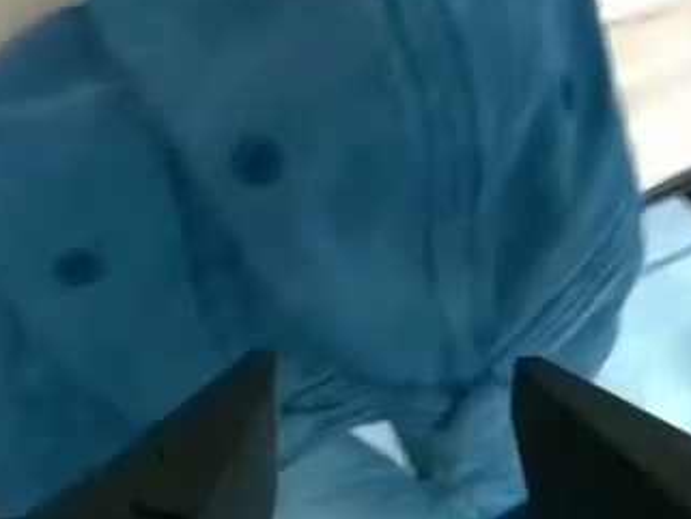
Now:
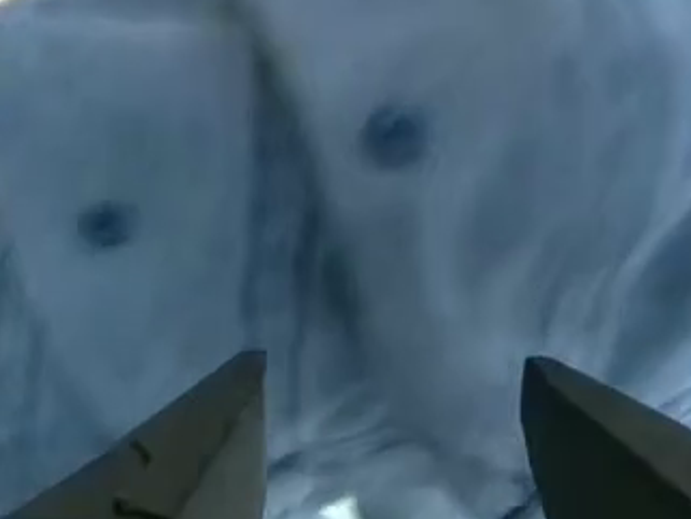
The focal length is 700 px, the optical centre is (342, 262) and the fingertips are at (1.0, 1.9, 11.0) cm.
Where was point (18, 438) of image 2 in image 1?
[67, 443]
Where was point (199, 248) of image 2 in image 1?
[150, 269]
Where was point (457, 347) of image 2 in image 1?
[360, 303]
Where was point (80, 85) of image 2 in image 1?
[23, 159]
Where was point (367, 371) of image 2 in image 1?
[303, 333]
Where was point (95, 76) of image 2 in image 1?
[32, 149]
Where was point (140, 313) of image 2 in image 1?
[128, 326]
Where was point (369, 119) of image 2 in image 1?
[231, 153]
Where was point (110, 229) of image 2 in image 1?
[79, 270]
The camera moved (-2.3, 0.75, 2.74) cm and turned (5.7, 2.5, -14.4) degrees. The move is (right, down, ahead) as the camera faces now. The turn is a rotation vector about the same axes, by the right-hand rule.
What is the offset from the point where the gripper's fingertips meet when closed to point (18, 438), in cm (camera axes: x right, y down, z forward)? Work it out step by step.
Match in image 1: (67, 443)
Lens distortion: small
Corrected for the turn = (67, 443) rotated by (-5.7, -2.5, 14.4) degrees = (-24, 441)
Disparity in x = -24 - 18 = -42 px
Pixels from centre = -24 - 342 = -366 px
Depth = (focal length * move right - pixels from centre * move ahead) / disparity = (700 * (-2.3) - (-366) * 2.74) / (-42) = (-1610 - (-1002.84)) / (-42) = -607.16 / (-42) = 14.5 cm
Right of the camera = (x - centre x) * depth / focal length = (18 - 342) * 14.5 / 700 = -6.7 cm
Down from the camera = (y - centre y) * depth / focal length = (438 - 262) * 14.5 / 700 = 3.6 cm
From the fingertips = (right, down, depth) - fingertips = (-6.7, 3.6, 14.5) - (1.0, 1.9, 11.0) = (-7.7, 1.7, 3.5) cm
Is that point where the fingertips would close? no
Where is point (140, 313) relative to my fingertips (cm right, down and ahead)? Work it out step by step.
Match in image 1: (128, 326)
Lens distortion: small
Corrected for the turn = (128, 326) rotated by (-5.7, -2.5, 14.4) degrees = (74, 337)
Disparity in x = 74 - 140 = -66 px
Pixels from centre = 74 - 342 = -268 px
Depth = (focal length * move right - pixels from centre * move ahead) / disparity = (700 * (-2.3) - (-268) * 2.74) / (-66) = (-1610 - (-734.32)) / (-66) = -875.68 / (-66) = 13.3 cm
Right of the camera = (x - centre x) * depth / focal length = (140 - 342) * 13.3 / 700 = -3.8 cm
Down from the camera = (y - centre y) * depth / focal length = (313 - 262) * 13.3 / 700 = 1.0 cm
From the fingertips = (right, down, depth) - fingertips = (-3.8, 1.0, 13.3) - (1.0, 1.9, 11.0) = (-4.8, -0.9, 2.3) cm
Is that point where the fingertips would close? no
